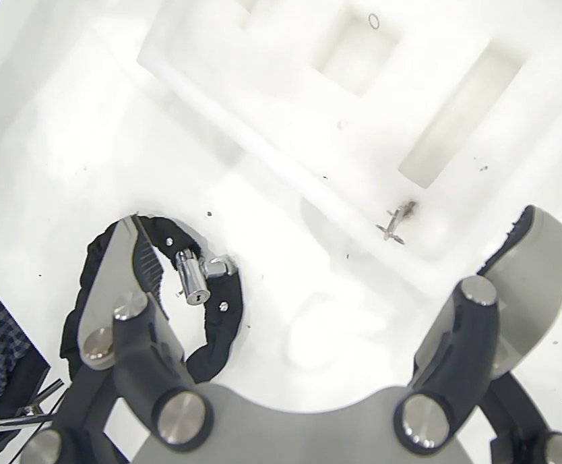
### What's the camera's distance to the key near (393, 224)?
Approx. 20.1 cm

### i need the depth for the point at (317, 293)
Approx. 26.9 cm

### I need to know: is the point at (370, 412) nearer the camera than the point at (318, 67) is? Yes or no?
Yes

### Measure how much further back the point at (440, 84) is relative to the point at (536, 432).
Approx. 11.5 cm

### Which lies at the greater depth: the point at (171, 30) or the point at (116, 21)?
The point at (116, 21)

